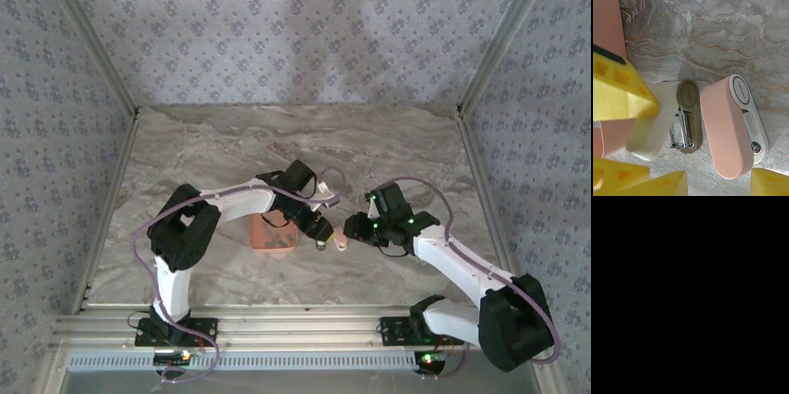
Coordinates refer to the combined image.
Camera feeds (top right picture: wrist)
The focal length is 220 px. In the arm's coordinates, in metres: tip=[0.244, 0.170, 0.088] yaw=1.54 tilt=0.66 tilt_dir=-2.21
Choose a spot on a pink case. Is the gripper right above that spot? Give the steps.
Pink case: at (729, 132)
Spot straight below the gripper: (771, 140)
Error right in the picture: about -0.014 m
Error up in the picture: about 0.012 m
Picture right, in the arm's axes = (cos(yaw), sin(yaw)) = (cos(1.54), sin(1.54)) = (0.031, 1.000)
Picture up, in the arm's axes = (-sin(yaw), cos(yaw)) = (-1.000, 0.031)
Move = error right * picture right + error up * picture up = -0.014 * (0.031, 1.000) + 0.012 * (-1.000, 0.031) = (-0.012, -0.014) m
New position = tip + move = (0.244, 0.170) + (-0.012, -0.014) = (0.232, 0.156) m
Length of the move = sqrt((-0.012)^2 + (-0.014)^2) = 0.018 m
Lined up (within 0.02 m)? 0.018 < 0.02, so yes
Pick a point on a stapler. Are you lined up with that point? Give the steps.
Stapler: at (686, 117)
Spot straight below the gripper: (771, 140)
Error right in the picture: about -0.068 m
Error up in the picture: about 0.013 m
Picture right, in the arm's axes = (cos(yaw), sin(yaw)) = (cos(1.54), sin(1.54)) = (0.031, 1.000)
Picture up, in the arm's axes = (-sin(yaw), cos(yaw)) = (-1.000, 0.031)
Move = error right * picture right + error up * picture up = -0.068 * (0.031, 1.000) + 0.013 * (-1.000, 0.031) = (-0.015, -0.068) m
New position = tip + move = (0.244, 0.170) + (-0.015, -0.068) = (0.229, 0.102) m
Length of the move = sqrt((-0.015)^2 + (-0.068)^2) = 0.070 m
Lined up (within 0.02 m)? 0.070 >= 0.02, so no
